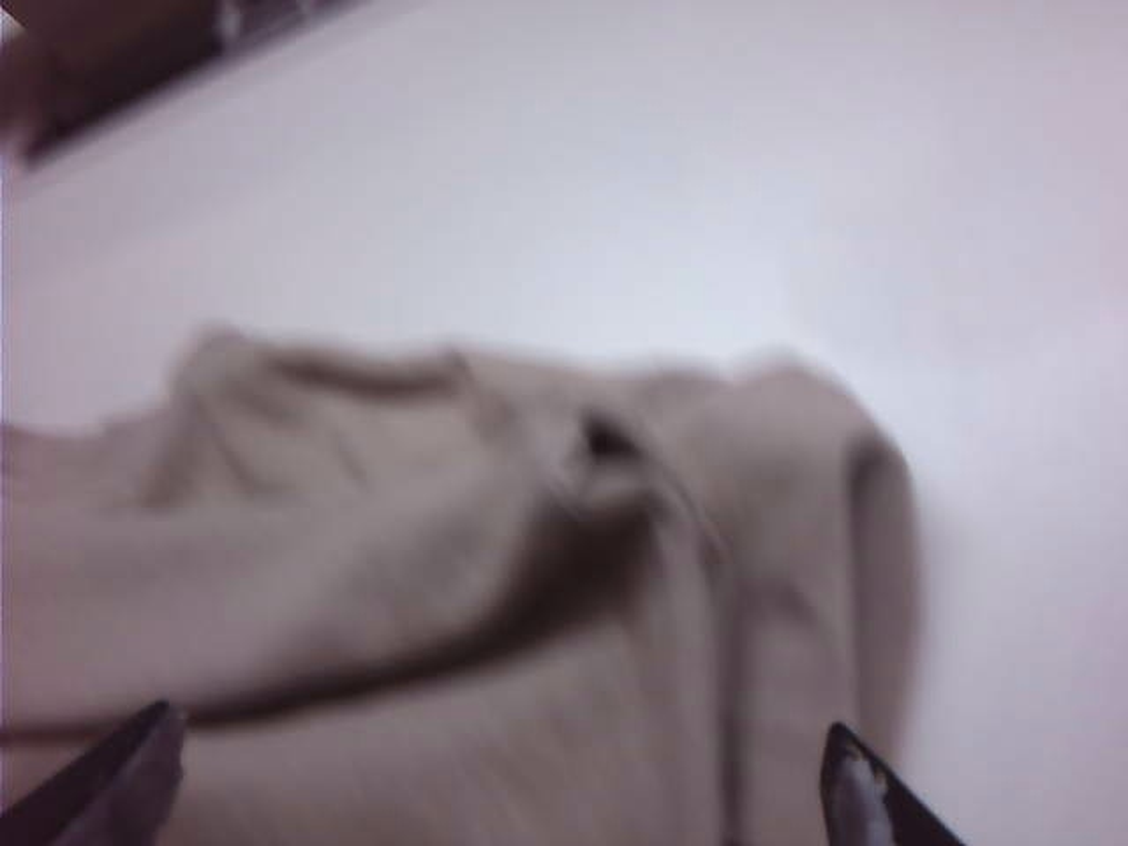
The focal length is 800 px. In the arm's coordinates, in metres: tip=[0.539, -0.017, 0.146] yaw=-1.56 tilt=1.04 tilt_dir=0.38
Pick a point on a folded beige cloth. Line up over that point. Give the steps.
Folded beige cloth: pixel (443, 584)
Spot straight below the gripper: (686, 741)
Offset right in the picture ≈ -0.048 m
Offset up in the picture ≈ 0.029 m
Picture right, in the arm's axes = (cos(yaw), sin(yaw)) = (cos(-1.56), sin(-1.56)) = (0.011, -1.000)
Picture up, in the arm's axes = (-sin(yaw), cos(yaw)) = (1.000, 0.011)
Move = offset right × picture right + offset up × picture up = -0.048 × (0.011, -1.000) + 0.029 × (1.000, 0.011) = (0.028, 0.048) m
Target = tip + move = (0.539, -0.017) + (0.028, 0.048) = (0.567, 0.031) m
Distance to move = √(0.028² + 0.048²) = 0.056 m
Lined up already (within 0.02 m)? 0.056 ≥ 0.02, so no
